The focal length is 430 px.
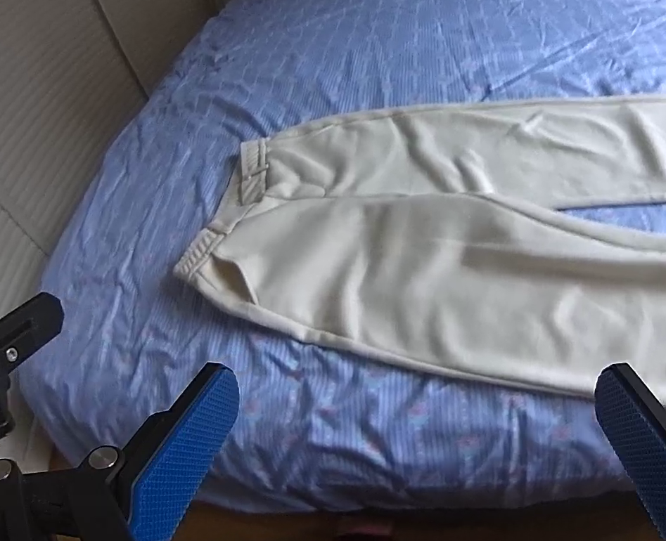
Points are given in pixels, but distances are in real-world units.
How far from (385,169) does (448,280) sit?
206 millimetres

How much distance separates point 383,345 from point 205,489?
1.334 feet

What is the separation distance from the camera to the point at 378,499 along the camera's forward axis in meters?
0.523

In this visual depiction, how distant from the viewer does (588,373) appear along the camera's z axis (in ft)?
1.267

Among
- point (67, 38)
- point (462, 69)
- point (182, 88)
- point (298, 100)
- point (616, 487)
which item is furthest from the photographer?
point (67, 38)

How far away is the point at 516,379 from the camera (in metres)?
0.410

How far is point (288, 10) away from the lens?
1.145 meters

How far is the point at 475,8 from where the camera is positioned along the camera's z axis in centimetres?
85.4

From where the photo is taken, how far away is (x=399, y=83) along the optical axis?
2.420 feet

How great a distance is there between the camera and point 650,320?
0.384m

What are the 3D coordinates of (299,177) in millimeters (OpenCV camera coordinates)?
(-52, -138, 643)

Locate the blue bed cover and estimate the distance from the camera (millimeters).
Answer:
[446, 20], 842 millimeters

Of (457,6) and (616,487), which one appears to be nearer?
(616,487)

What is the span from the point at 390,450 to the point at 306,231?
0.963 feet

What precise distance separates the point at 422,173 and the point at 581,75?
1.240 ft

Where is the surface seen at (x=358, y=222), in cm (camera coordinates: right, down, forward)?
(3.2, -6.2, 55.9)

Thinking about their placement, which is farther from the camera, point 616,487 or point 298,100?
point 298,100

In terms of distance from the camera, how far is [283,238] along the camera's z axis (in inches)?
22.69
